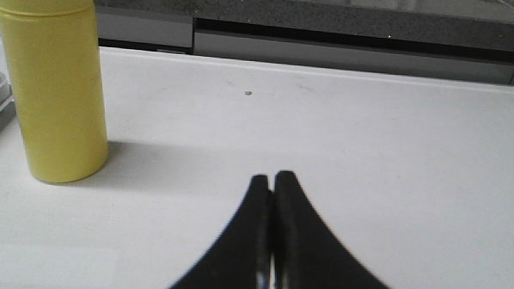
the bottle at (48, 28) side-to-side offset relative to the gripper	Left: 15.1 centimeters
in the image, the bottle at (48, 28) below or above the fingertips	Above
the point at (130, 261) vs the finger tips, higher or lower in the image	Lower
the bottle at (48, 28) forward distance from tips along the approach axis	17.6 centimeters
